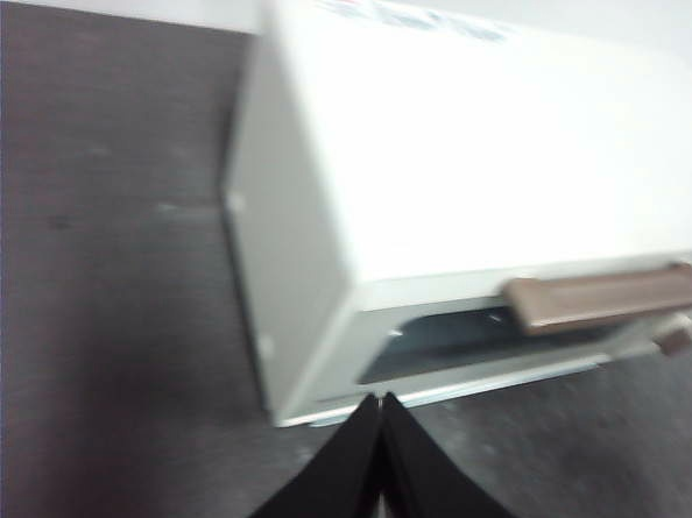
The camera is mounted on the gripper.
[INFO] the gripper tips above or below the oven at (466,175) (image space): below
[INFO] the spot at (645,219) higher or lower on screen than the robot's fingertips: higher
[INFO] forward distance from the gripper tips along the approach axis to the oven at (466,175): 0.16m
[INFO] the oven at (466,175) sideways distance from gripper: right by 0.04m
